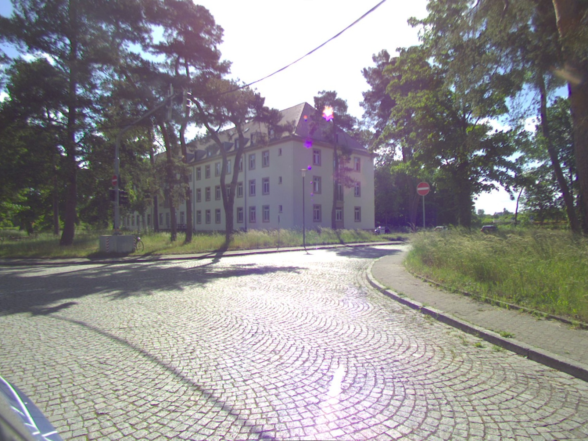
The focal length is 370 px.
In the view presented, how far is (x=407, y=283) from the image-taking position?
32.1 feet

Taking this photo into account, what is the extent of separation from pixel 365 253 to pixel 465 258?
43.1 ft

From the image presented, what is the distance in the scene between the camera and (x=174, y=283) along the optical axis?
412 inches

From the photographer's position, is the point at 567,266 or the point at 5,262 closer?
the point at 567,266

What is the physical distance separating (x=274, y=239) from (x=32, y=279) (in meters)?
16.1

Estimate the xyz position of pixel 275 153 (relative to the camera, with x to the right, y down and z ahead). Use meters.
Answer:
(-2.25, -8.19, 46.31)

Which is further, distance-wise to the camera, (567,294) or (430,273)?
(430,273)

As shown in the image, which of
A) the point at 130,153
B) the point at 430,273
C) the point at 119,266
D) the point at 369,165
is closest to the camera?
the point at 430,273

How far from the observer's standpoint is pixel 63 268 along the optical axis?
14781 mm

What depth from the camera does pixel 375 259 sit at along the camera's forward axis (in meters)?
18.2

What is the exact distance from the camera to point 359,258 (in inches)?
738

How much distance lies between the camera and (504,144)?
16.5 metres

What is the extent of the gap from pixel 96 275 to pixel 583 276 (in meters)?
13.1

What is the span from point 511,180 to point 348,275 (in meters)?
12.1

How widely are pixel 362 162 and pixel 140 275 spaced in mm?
44984

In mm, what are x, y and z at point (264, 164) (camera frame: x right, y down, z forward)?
(-3844, -7162, 48809)

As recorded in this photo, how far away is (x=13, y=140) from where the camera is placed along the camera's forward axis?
2333 cm

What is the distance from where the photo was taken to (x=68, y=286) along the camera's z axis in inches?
395

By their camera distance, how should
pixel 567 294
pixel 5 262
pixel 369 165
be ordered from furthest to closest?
pixel 369 165 > pixel 5 262 > pixel 567 294

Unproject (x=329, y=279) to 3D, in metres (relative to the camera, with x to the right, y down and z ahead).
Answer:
(1.11, 1.77, 11.19)

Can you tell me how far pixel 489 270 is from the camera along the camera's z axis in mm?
7678

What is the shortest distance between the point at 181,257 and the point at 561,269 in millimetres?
17079

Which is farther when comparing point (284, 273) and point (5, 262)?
point (5, 262)
